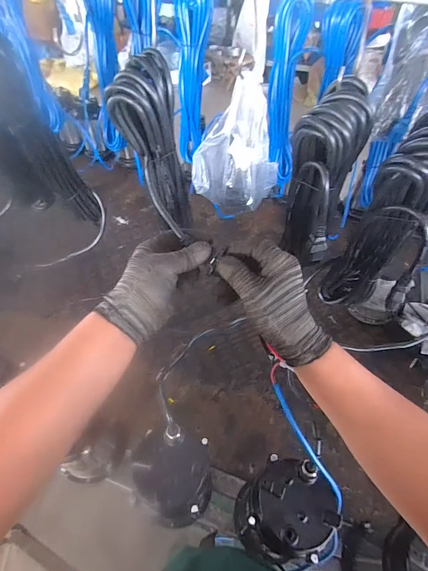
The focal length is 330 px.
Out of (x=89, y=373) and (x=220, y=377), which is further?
(x=220, y=377)

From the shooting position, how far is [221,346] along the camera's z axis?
0.873 m

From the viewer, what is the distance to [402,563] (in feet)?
1.434

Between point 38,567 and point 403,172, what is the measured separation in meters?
1.683

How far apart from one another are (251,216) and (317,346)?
0.873 meters

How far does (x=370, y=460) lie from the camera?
34.9 centimetres

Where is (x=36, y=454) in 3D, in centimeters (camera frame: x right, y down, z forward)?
(-16.2, 15.3, 29.8)

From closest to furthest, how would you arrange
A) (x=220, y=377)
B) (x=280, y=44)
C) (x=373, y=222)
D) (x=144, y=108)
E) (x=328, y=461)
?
(x=144, y=108) → (x=373, y=222) → (x=280, y=44) → (x=328, y=461) → (x=220, y=377)

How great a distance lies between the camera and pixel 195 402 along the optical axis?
0.794m

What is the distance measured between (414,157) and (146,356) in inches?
27.91

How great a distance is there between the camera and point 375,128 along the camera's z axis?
24.73 inches

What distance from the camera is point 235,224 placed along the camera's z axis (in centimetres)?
119.4

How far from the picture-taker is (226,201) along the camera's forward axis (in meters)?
0.473

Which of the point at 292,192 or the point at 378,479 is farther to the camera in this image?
the point at 292,192

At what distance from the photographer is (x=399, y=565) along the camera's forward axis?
0.440 m

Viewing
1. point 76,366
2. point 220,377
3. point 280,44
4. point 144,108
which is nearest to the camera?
point 76,366

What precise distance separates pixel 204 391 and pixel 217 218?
25.13 inches

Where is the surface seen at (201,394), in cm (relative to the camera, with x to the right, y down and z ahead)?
(-3.0, 26.8, 80.9)

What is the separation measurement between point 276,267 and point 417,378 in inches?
28.59

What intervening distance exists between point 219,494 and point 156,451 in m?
0.279

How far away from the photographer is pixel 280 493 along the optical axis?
0.466m

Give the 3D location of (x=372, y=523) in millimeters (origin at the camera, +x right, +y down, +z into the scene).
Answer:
(317, 476, 653)

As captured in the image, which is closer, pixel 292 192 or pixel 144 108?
pixel 144 108
